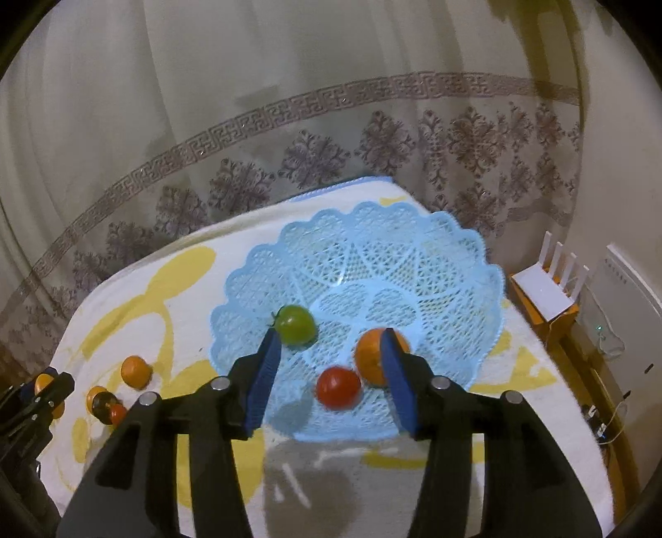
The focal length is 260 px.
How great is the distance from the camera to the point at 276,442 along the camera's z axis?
5.87 inches

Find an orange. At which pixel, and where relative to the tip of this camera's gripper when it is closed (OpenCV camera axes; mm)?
(370, 360), offset (25, 18, 19)

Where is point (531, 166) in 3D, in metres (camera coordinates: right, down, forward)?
(0.602, -0.309, 0.525)

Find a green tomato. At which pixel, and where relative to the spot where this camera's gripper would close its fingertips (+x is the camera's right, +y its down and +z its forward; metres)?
[295,324], offset (-0.027, 0.005, 0.065)

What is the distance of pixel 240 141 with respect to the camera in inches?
16.37

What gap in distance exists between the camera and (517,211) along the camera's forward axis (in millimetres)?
605

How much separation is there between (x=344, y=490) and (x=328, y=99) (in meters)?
0.528

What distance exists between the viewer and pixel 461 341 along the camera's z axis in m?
0.146

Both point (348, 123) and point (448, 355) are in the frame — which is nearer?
point (448, 355)

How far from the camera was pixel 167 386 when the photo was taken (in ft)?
0.693

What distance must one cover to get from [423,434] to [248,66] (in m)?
0.522

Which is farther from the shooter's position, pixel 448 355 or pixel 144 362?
pixel 144 362

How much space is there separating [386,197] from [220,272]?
0.866ft

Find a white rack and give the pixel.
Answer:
(550, 286)

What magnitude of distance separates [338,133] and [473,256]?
14.91 inches

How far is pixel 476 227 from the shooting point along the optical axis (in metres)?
0.504

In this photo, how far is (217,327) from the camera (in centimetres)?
17.8

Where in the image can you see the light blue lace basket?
(372, 257)

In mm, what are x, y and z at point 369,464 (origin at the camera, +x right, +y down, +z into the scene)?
(25, 120, 123)

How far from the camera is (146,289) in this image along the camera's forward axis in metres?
0.365

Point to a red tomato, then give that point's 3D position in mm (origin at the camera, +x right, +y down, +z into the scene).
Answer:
(337, 388), at (6, 69, 139)

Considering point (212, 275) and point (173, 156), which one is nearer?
point (212, 275)
